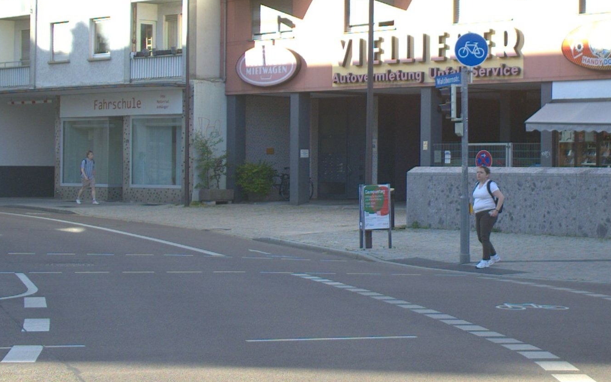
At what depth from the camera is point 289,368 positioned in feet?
41.2

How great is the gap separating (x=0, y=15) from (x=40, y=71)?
2.63 metres

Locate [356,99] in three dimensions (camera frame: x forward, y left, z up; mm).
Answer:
(47694, -1559, 2764)

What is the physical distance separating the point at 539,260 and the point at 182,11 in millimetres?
25706

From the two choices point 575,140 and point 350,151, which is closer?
point 575,140

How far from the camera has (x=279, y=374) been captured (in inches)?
473

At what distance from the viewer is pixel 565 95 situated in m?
41.9

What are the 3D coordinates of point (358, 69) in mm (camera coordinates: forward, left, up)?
(47525, -1593, 3649)

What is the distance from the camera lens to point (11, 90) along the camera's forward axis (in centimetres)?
5993

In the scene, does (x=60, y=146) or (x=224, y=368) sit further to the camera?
(x=60, y=146)

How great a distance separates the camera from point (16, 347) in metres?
14.4

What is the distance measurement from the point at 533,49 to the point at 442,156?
4510mm

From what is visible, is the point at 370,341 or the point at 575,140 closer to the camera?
the point at 370,341

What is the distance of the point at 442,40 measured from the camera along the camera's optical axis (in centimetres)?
4507

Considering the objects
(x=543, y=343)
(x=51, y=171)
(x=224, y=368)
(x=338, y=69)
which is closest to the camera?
(x=224, y=368)

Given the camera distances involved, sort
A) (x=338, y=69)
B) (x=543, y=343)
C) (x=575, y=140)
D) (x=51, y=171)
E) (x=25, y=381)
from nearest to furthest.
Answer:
(x=25, y=381) → (x=543, y=343) → (x=575, y=140) → (x=338, y=69) → (x=51, y=171)

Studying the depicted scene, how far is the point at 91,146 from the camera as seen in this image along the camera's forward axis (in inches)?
2246

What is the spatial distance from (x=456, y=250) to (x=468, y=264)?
338 centimetres

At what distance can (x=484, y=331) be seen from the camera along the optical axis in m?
16.4

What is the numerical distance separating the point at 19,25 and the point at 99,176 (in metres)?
9.39

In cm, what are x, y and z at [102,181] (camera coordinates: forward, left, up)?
(5326, 690, 34)

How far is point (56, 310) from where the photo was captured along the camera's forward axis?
18907mm

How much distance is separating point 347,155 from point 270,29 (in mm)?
6430
